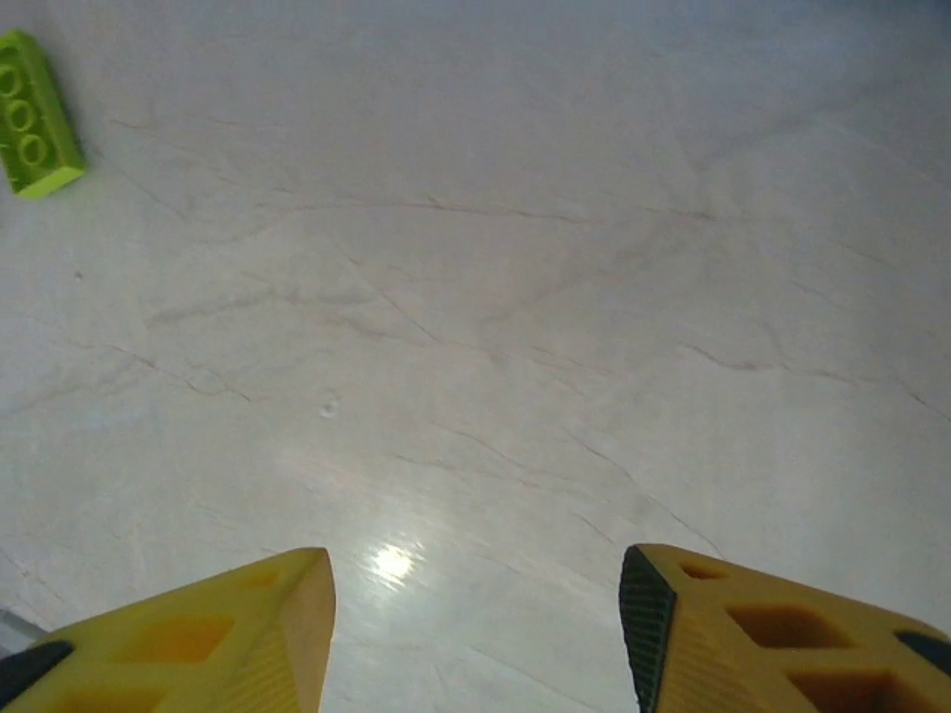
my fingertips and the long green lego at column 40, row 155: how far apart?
about 0.272 m

